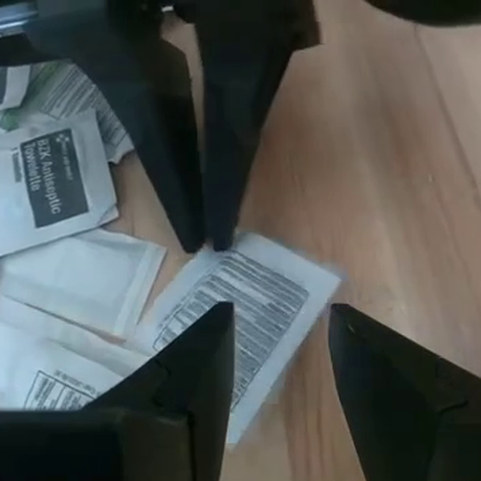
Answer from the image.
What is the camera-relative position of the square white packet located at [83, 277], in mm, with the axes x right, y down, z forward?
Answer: (-56, 12, 151)
